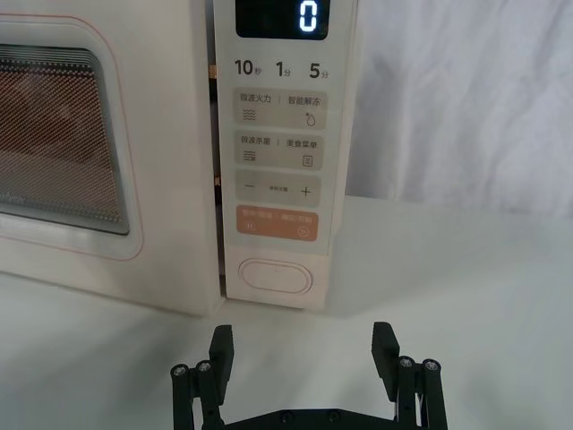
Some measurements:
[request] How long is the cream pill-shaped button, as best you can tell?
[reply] close to 5.7 cm
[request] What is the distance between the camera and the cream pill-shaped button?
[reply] Roughly 27.3 cm.
